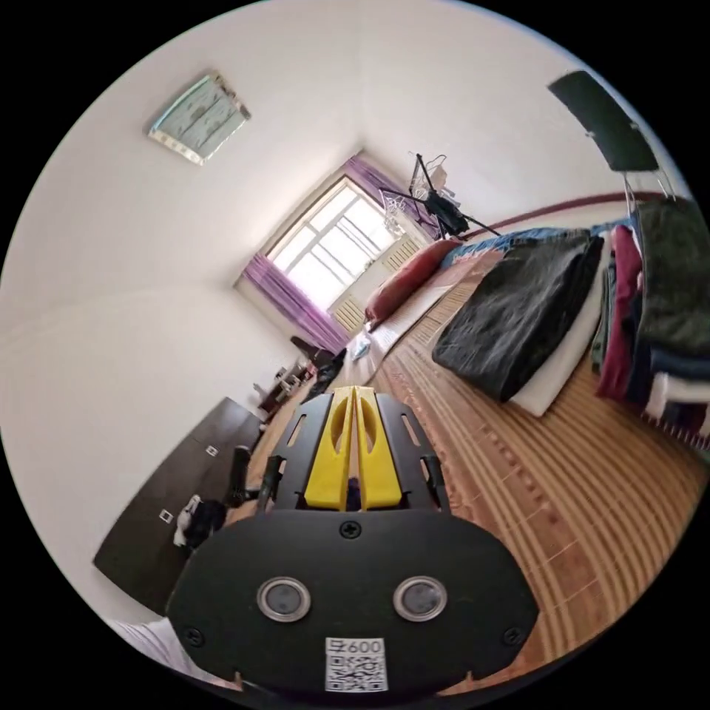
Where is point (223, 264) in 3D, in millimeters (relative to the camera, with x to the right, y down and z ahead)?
(-2788, -2145, 3641)

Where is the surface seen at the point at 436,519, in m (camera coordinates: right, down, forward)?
(0.023, 0.042, 0.046)

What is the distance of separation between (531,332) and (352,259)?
503.1cm

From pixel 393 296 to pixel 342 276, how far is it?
12.556 ft

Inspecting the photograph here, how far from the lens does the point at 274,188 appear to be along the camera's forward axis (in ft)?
9.758

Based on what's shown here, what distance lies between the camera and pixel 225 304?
3.878 meters

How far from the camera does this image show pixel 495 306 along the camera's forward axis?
365 millimetres

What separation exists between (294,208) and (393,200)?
8.484 ft

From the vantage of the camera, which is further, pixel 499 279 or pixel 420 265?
pixel 420 265

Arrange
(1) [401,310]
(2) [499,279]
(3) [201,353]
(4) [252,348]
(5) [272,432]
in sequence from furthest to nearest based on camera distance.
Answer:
1. (4) [252,348]
2. (3) [201,353]
3. (5) [272,432]
4. (1) [401,310]
5. (2) [499,279]

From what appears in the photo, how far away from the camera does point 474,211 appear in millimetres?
2635

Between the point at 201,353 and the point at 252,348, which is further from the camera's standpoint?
the point at 252,348

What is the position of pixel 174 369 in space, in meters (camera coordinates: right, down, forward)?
(-2.246, 0.047, 2.029)

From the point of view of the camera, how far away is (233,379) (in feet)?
9.062

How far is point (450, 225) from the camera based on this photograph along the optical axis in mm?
2337

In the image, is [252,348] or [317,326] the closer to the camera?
[252,348]

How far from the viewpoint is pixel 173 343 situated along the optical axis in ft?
7.357

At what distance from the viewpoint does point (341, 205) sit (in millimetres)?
4185

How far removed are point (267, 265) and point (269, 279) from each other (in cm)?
36.6

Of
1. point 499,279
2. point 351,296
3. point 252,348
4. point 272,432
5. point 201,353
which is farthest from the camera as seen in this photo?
point 351,296

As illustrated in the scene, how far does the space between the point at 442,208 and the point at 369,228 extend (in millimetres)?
2557

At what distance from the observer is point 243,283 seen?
4.586m

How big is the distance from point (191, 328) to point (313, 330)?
267.5 centimetres
